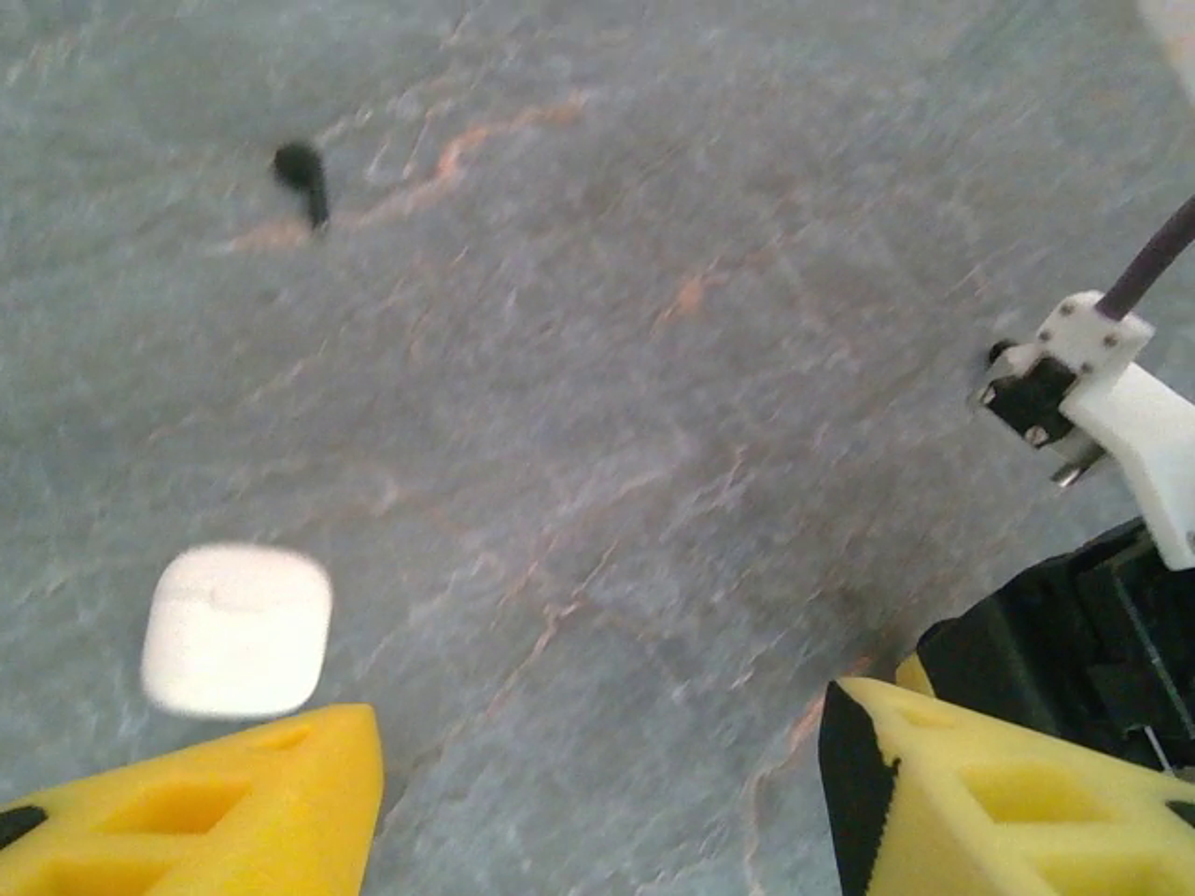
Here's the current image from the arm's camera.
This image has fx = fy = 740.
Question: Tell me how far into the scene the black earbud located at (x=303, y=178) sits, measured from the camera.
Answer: 0.261 m

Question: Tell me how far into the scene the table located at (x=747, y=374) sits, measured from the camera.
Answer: 0.317 m

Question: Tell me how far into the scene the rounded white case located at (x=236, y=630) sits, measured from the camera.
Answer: 0.193 m

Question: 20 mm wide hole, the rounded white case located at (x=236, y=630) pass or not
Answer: nope

